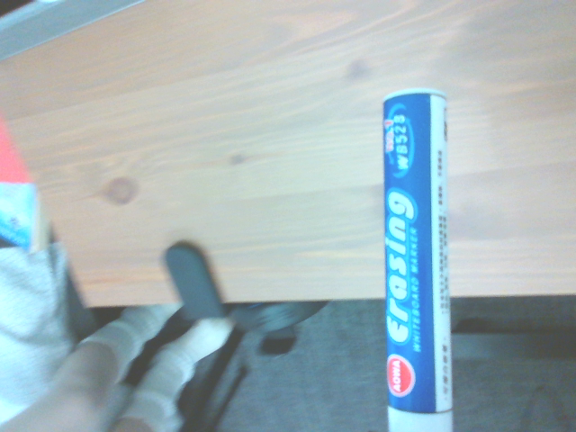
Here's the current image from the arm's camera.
Query: dist the surface at [109, 234] to the surface at [512, 407] in centimeters?
Result: 101.3
Query: Tell me the distance from the viewpoint to the surface at [320, 200]. (in centimeters)
Result: 38.9
Query: What's the distance from my viewpoint to the surface at [172, 76] in centimeters?
Result: 39.4
Query: Would you say the surface at [512, 407] or the surface at [122, 117] is farther from the camera?
Result: surface at [512, 407]
Query: How far away does the surface at [109, 234] sit from the point where this was shot in centimeters?
Result: 47.7
Query: Judge whether the surface at [553, 233] lies more than 60 cm away from the camera. True or false?
Result: false
